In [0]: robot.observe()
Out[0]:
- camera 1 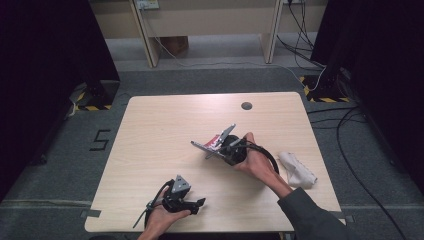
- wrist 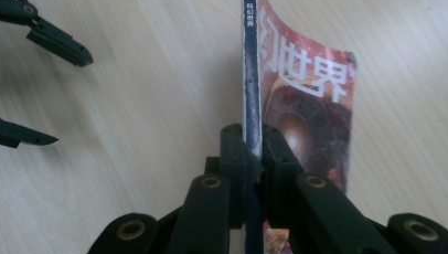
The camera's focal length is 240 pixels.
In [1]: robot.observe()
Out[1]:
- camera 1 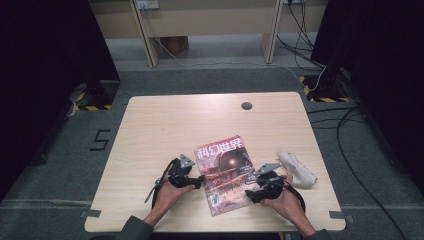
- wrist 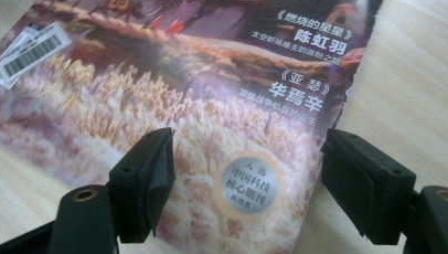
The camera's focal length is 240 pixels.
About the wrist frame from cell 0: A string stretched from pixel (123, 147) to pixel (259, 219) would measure fifteen centimetres.
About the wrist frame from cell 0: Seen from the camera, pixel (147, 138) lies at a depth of twenty centimetres.
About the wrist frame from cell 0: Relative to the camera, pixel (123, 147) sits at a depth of twenty centimetres.
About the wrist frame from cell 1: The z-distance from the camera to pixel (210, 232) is ten centimetres.
